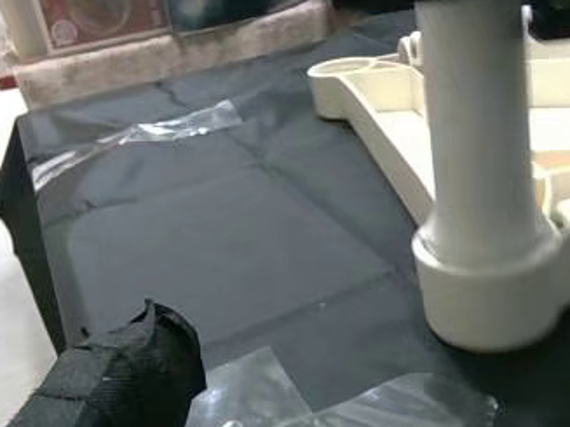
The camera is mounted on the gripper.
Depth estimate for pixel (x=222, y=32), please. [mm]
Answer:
1116
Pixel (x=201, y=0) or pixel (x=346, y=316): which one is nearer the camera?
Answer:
pixel (x=346, y=316)
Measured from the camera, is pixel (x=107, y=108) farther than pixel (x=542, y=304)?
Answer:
yes
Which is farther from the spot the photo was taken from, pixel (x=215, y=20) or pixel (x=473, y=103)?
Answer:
pixel (x=215, y=20)
